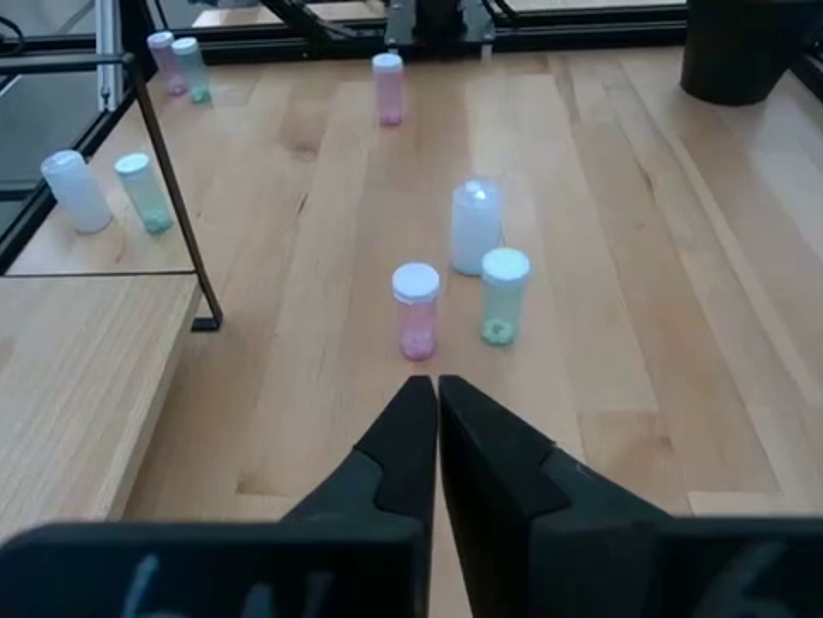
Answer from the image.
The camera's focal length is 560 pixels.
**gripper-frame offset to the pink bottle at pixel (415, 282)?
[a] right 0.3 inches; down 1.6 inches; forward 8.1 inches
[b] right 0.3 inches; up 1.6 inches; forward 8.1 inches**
a

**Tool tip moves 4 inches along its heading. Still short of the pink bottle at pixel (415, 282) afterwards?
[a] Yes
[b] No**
a

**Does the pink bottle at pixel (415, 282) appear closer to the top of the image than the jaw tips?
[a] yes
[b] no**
a

